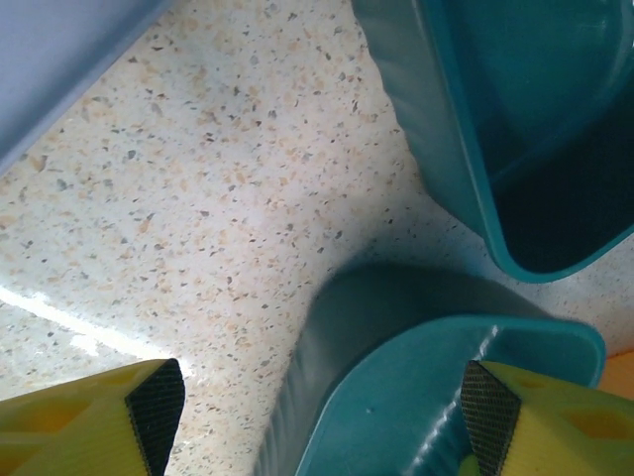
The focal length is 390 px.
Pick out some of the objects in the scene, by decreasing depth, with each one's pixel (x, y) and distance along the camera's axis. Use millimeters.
1. orange object: [617, 379], 372 mm
2. green object: [371, 385], 251 mm
3. green object: [516, 116], 196 mm
4. blue-gray plastic tray: [51, 52], 116 mm

